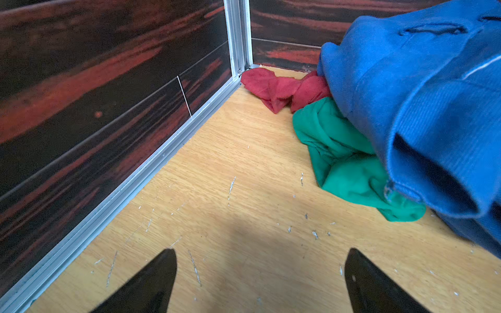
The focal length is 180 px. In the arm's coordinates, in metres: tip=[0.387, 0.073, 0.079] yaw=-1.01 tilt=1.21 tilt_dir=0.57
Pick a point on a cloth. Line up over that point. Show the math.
Cloth: at (350, 173)
Going straight down, the gripper lands at: (254, 285)
Gap right in the image: about 0.101 m
Gap up in the image: about 0.084 m
Image right, in the arm's axes = (cos(yaw), sin(yaw)) = (cos(-1.01), sin(-1.01)) = (0.532, -0.847)
Image up, in the arm's axes = (-sin(yaw), cos(yaw)) = (0.847, 0.532)
Move = gap right * image right + gap up * image up = 0.101 * (0.532, -0.847) + 0.084 * (0.847, 0.532) = (0.125, -0.041) m
Target = tip + move = (0.387, 0.073) + (0.125, -0.041) = (0.512, 0.032) m
Length of the move = sqrt(0.125^2 + (-0.041)^2) = 0.132 m
Already lined up (within 0.02 m)? 0.132 >= 0.02, so no
